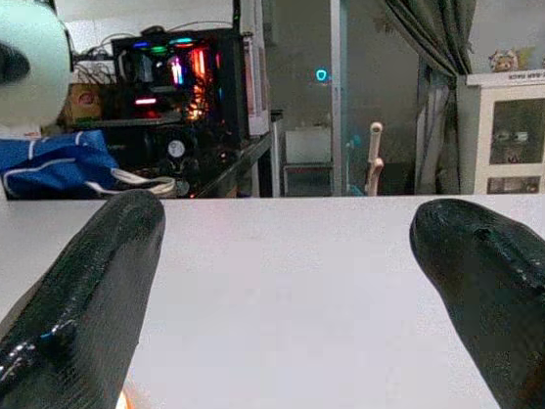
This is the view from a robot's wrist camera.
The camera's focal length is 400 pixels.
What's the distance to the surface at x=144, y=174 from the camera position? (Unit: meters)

Around 0.973 meters.

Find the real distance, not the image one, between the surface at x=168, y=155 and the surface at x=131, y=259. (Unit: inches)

Around 38.8 inches.

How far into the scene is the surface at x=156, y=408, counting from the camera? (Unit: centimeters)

Around 23.5 centimeters.

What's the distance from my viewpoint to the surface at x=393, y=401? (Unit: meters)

Around 0.225 meters.

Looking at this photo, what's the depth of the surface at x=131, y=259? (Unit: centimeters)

Around 7.7 centimeters.

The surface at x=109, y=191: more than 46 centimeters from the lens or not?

Yes.

